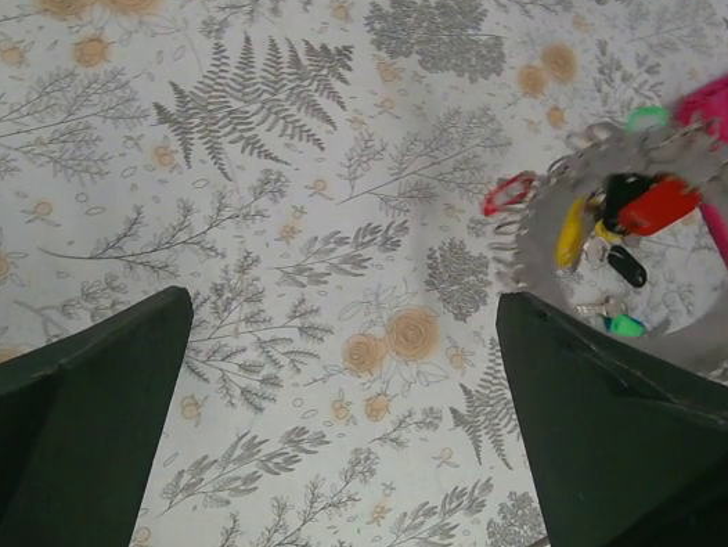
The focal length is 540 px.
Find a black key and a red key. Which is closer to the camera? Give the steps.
Black key: at (620, 259), depth ≈ 47.5 cm
Red key: at (673, 198), depth ≈ 27.8 cm
Depths: 27.8 < 47.5
Closer to the camera: red key
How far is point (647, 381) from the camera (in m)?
0.08
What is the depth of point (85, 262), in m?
0.33
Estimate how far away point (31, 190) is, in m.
0.32
